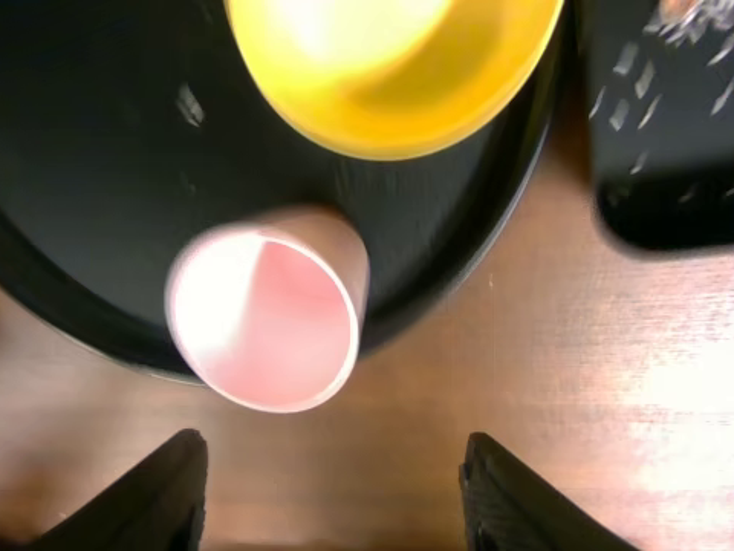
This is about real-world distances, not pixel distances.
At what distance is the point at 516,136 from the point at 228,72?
5.64 inches

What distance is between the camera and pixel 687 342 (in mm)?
259

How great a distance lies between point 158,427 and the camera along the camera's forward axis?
13.60 inches

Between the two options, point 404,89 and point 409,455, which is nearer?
point 404,89

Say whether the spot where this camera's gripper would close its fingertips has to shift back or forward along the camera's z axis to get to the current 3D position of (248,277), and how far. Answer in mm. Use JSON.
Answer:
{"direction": "forward", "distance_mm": 120}

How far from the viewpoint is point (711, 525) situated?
293mm

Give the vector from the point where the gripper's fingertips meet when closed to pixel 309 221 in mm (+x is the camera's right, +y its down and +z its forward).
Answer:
(-20, -60, 134)

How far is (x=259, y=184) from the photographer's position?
264mm

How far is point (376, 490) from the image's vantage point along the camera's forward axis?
0.33 metres

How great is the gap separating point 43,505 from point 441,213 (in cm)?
41.6

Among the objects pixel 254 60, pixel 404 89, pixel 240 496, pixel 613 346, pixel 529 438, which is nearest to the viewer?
pixel 254 60

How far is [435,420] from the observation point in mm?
301

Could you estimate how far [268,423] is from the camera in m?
0.33

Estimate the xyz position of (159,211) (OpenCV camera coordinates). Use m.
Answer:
(-0.120, -0.037, 0.280)

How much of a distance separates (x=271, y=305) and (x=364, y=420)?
0.400 ft

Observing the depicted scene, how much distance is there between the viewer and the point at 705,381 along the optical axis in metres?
0.27

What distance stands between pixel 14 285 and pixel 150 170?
0.404 feet

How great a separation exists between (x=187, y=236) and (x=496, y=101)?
185mm

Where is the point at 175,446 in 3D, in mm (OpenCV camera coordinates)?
(-33, 30, 84)

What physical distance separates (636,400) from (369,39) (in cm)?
23.0

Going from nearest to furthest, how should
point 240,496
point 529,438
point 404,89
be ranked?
1. point 404,89
2. point 529,438
3. point 240,496

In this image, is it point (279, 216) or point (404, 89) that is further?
point (279, 216)

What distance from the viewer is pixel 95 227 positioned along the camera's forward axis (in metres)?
0.29

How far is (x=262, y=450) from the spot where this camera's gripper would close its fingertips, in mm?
263

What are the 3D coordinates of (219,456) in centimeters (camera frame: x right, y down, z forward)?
(-10.5, 12.8, 34.4)

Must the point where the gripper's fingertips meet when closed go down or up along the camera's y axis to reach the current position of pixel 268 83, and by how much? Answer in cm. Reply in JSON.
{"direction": "up", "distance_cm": 11.4}

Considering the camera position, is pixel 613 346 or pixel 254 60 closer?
pixel 254 60
